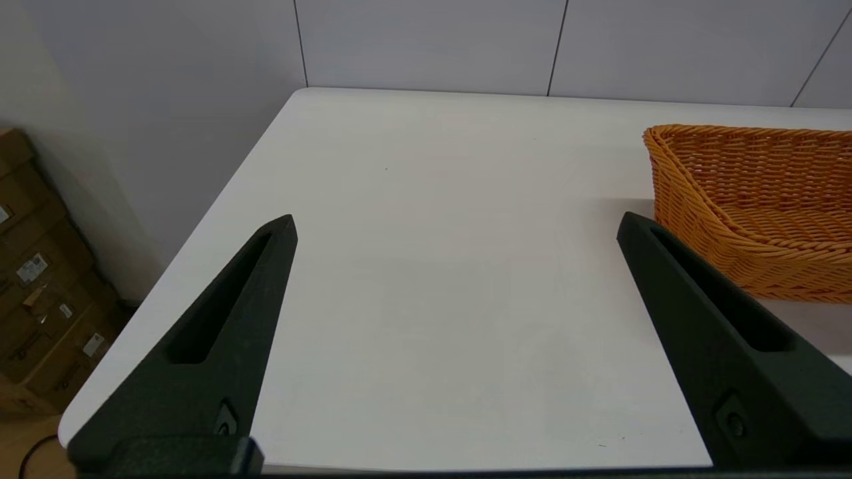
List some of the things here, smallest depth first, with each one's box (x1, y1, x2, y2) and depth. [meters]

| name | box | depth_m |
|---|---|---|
| brown wicker basket | [644, 124, 852, 303] | 0.474 |
| brown cardboard box | [0, 162, 49, 234] | 0.831 |
| brown cardboard box | [0, 195, 66, 269] | 0.834 |
| brown cardboard box | [0, 271, 116, 384] | 0.867 |
| brown cardboard box | [0, 220, 93, 318] | 0.898 |
| brown cardboard box | [0, 296, 116, 414] | 0.926 |

